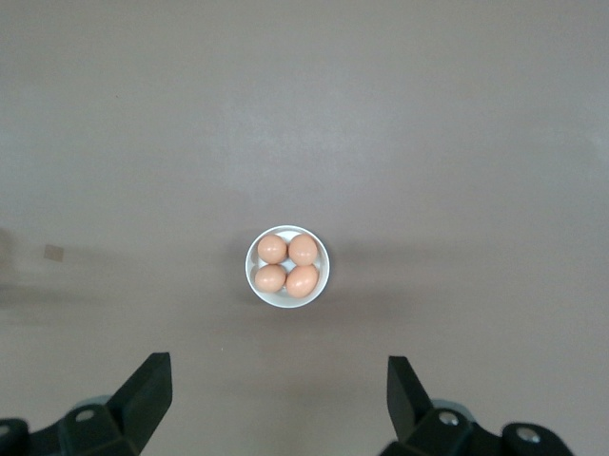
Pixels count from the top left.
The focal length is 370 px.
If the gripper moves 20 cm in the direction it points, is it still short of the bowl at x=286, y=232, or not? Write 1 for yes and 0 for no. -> 1
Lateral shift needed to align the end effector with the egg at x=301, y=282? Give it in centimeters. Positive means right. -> 0.6
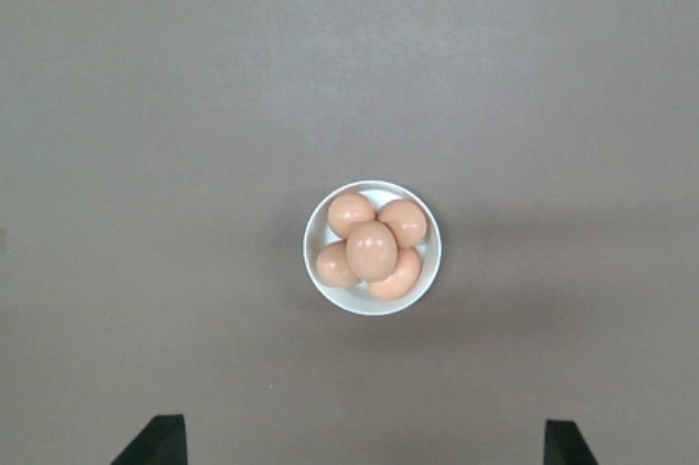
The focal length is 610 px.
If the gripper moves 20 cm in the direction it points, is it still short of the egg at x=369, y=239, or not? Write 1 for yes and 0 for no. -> 1
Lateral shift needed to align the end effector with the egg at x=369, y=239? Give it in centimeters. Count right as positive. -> -2.0
